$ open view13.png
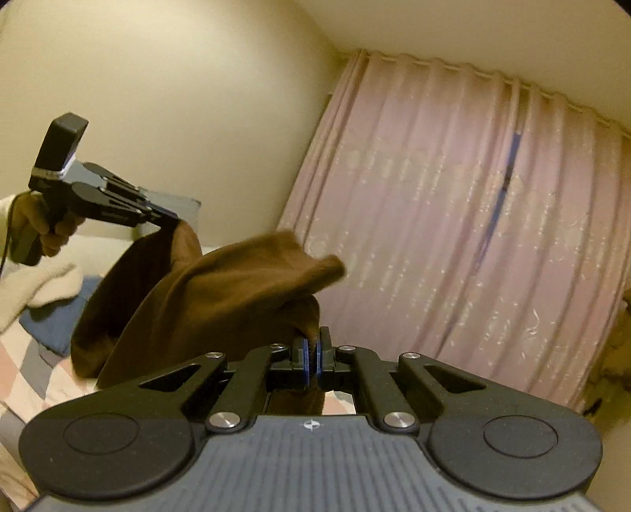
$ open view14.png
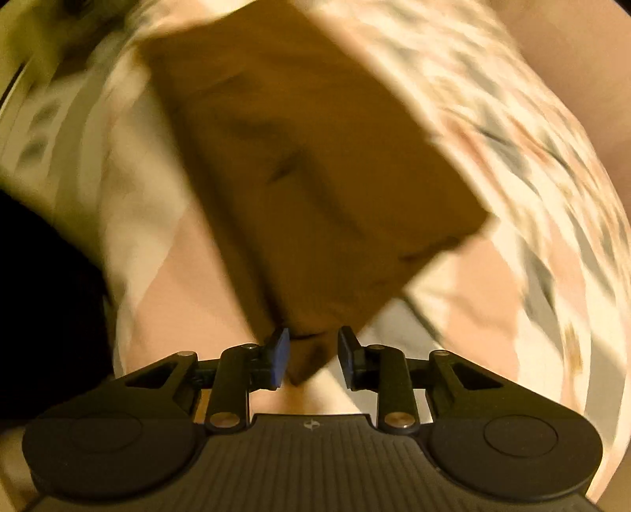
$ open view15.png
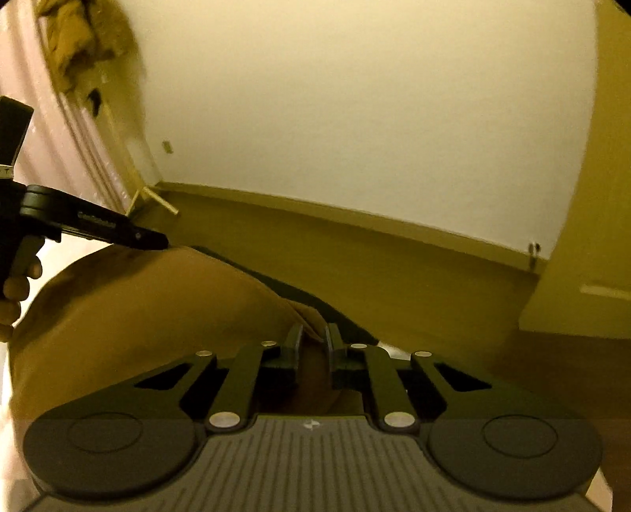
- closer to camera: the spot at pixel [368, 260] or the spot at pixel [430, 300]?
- The spot at pixel [430, 300]
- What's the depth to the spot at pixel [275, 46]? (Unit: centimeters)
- 85 centimetres
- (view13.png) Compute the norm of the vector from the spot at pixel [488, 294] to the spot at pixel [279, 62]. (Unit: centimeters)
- 206 centimetres
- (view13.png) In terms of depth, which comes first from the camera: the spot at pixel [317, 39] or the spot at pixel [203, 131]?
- The spot at pixel [203, 131]
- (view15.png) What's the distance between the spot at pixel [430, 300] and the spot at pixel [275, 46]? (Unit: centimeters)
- 109 centimetres
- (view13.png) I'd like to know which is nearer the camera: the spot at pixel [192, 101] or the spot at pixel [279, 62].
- The spot at pixel [192, 101]
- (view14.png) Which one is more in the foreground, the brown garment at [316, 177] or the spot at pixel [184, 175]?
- The spot at pixel [184, 175]
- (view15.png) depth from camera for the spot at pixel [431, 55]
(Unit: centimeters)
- 67 centimetres
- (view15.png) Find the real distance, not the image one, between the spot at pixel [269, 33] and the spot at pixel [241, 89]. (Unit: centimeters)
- 29 centimetres
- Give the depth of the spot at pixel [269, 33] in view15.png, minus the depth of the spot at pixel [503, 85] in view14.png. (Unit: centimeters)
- 21 centimetres
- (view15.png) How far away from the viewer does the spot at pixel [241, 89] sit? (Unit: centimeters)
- 104 centimetres
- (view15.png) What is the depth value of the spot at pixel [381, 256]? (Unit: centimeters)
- 118 centimetres
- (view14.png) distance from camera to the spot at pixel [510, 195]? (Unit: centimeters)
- 38 centimetres
